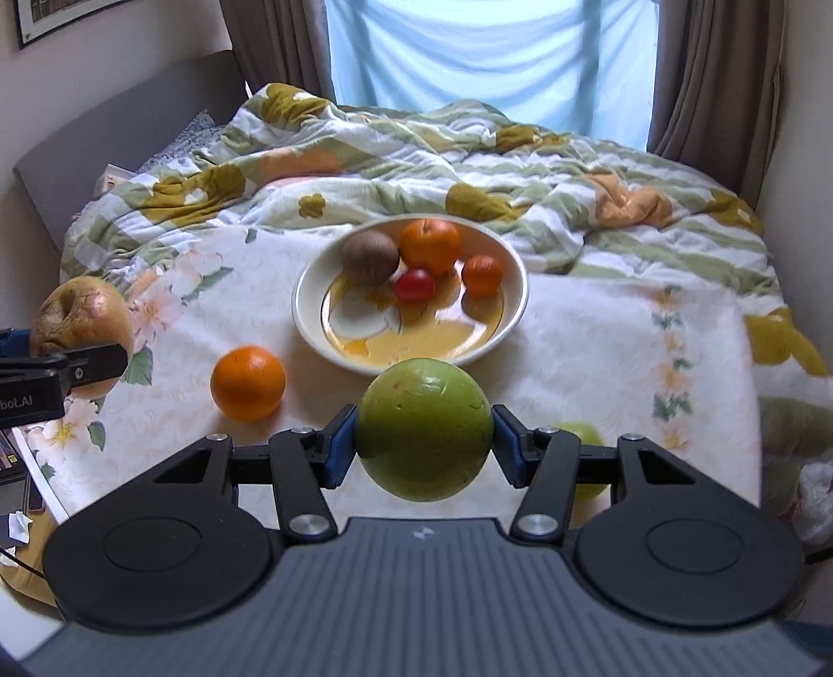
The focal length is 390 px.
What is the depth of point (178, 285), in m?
0.398
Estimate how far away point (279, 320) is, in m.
0.343
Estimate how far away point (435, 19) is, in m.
1.144
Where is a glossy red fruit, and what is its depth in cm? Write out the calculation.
Location: (415, 287)
Endpoints: (393, 285), (435, 285)
Apparent span = 435 - 393 = 42 px
Real span ≈ 3.5 cm
Distance = focal length × real span / apparent span = 390 × 3.5 / 42 = 32.5 cm
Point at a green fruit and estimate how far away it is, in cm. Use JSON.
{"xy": [423, 424], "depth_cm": 10.7}
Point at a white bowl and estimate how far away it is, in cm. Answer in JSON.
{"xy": [322, 271], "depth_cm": 35.1}
